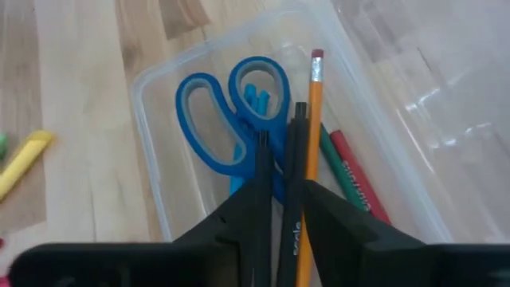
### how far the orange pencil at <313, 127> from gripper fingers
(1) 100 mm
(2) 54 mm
2

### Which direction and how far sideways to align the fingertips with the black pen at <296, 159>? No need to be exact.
Right by 12 mm.

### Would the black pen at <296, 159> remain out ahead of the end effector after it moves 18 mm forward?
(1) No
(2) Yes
2

